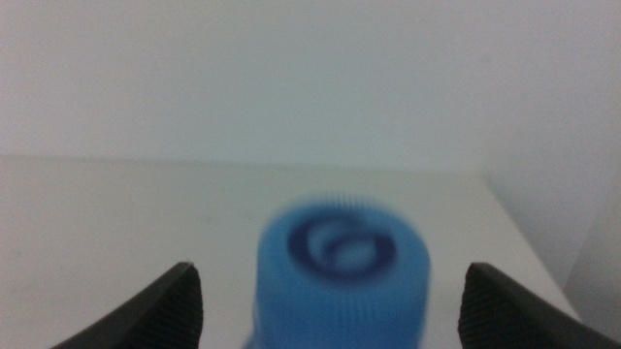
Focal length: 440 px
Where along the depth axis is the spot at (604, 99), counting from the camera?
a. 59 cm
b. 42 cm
b
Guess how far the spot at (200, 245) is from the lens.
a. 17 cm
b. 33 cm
b
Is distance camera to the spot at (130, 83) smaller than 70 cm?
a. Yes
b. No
a
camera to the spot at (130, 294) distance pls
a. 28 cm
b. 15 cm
a
